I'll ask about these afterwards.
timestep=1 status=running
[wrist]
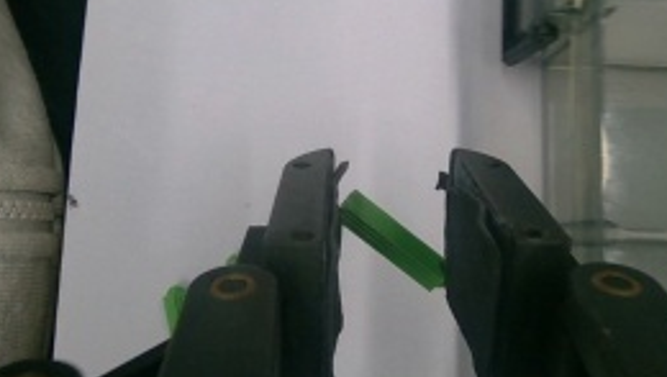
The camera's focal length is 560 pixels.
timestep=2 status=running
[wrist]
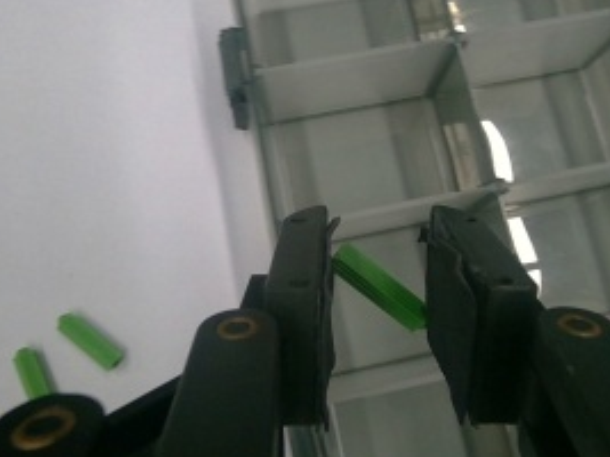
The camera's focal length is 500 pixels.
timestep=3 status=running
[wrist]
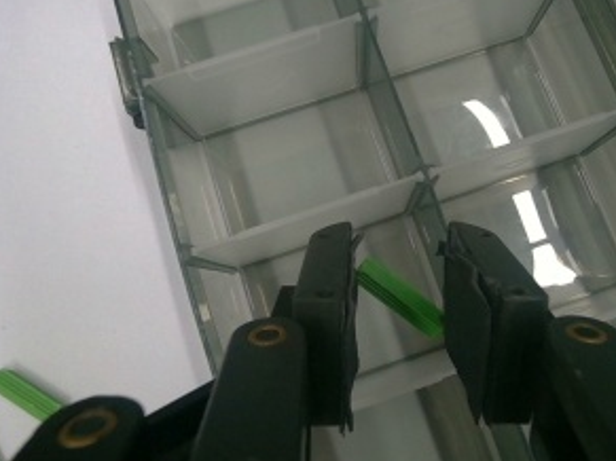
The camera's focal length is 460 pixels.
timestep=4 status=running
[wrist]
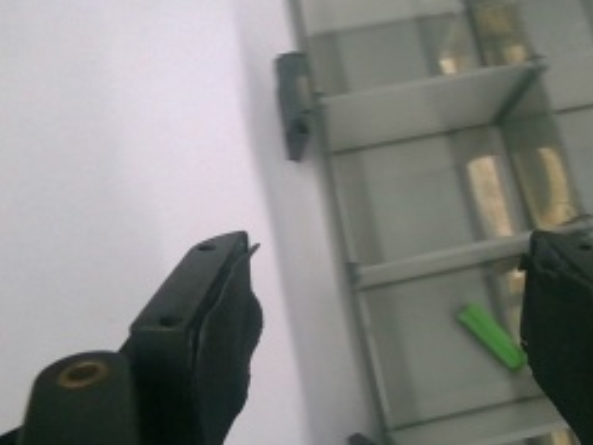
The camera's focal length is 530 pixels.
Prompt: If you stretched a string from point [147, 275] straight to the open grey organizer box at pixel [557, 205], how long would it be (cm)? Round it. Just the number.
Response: 13

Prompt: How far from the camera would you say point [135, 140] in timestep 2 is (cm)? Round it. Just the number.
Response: 19

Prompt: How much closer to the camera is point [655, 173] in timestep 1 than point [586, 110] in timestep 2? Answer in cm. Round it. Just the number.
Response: 3

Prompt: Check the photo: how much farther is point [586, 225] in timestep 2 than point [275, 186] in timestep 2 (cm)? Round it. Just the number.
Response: 3

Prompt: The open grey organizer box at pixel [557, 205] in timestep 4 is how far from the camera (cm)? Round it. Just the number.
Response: 15

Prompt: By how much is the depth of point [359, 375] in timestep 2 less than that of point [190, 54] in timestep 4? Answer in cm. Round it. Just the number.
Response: 3

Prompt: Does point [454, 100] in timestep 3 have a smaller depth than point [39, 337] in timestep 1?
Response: Yep

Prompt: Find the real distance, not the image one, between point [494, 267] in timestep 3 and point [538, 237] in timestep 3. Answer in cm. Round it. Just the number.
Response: 9

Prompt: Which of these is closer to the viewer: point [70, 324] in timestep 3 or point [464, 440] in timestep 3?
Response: point [464, 440] in timestep 3

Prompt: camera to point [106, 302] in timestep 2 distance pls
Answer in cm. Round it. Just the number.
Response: 18

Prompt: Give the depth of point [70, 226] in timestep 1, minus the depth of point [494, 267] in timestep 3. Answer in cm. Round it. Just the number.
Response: 8

